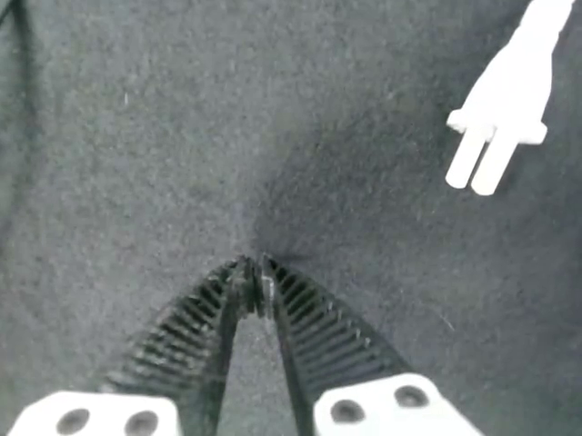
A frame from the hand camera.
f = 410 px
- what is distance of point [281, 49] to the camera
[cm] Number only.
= 11.3
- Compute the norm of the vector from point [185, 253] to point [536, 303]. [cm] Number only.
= 11.3
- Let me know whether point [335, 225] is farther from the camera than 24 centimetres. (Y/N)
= N
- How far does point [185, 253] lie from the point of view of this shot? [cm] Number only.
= 13.1
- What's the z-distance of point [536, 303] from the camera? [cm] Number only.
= 13.3
